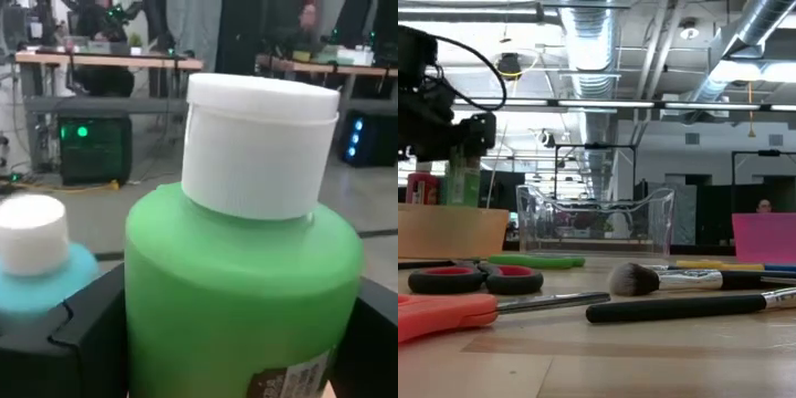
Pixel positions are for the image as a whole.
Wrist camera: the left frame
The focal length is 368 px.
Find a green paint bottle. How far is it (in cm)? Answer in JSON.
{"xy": [243, 295], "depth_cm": 5.9}
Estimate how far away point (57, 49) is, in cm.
251.9
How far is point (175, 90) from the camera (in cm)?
285.0
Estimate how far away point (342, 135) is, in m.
3.326
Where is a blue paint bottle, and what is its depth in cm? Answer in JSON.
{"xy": [34, 266], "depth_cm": 14.2}
